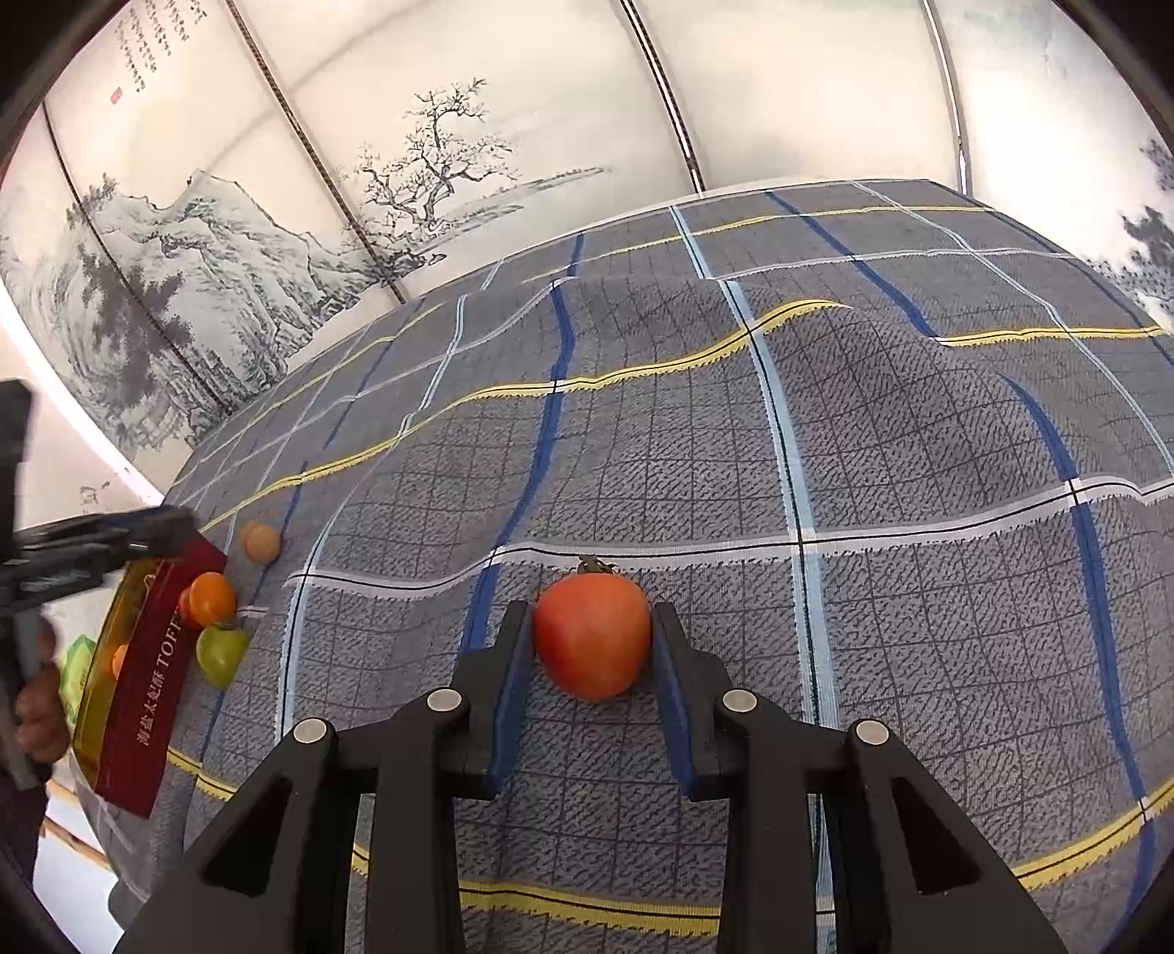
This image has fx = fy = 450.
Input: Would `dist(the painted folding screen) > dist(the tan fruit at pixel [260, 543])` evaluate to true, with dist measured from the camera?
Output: yes
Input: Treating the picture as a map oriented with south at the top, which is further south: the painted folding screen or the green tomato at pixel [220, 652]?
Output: the painted folding screen
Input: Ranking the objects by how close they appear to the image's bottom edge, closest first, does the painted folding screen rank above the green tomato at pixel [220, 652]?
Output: no
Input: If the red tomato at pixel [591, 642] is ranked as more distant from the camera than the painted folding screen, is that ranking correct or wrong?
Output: wrong
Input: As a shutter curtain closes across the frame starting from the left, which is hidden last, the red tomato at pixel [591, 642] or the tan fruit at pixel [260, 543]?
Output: the red tomato
